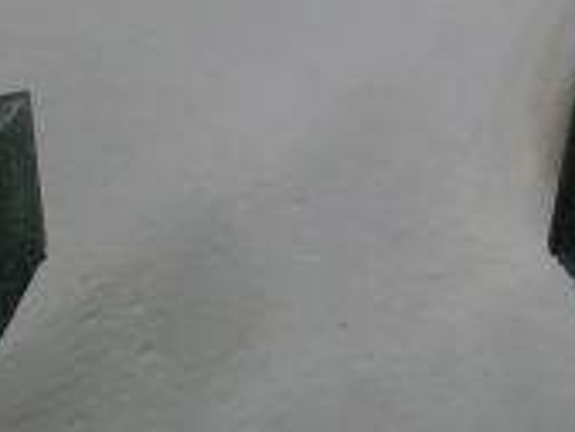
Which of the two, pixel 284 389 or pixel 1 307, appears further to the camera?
pixel 284 389

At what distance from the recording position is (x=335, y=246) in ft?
0.488

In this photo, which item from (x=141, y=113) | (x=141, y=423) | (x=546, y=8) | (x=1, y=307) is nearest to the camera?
(x=1, y=307)

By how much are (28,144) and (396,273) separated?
77 millimetres

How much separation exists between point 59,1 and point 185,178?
0.167 feet

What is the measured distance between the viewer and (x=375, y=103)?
16.1 cm

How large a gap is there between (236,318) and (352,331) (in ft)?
0.073

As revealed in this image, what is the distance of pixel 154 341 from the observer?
137mm

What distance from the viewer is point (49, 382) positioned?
132mm

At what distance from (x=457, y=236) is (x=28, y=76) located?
95 millimetres

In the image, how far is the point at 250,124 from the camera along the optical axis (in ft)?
0.511

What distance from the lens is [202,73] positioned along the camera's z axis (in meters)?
0.158

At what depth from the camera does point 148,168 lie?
0.487 feet

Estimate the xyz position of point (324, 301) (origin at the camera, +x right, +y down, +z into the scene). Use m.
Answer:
(0.007, 0.016, 0.145)

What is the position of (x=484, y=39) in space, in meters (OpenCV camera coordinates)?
(0.046, -0.041, 0.172)

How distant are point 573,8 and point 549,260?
6.6 centimetres

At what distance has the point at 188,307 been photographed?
0.140 meters

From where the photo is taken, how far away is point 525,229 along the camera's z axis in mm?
156

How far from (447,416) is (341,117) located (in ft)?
0.208

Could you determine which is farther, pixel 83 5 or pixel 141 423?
pixel 83 5

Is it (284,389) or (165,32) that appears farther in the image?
(165,32)

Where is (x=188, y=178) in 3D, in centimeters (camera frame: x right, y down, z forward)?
(-2.0, -0.8, 14.9)

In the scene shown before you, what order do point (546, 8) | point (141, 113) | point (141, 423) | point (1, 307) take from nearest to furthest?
point (1, 307), point (141, 423), point (141, 113), point (546, 8)
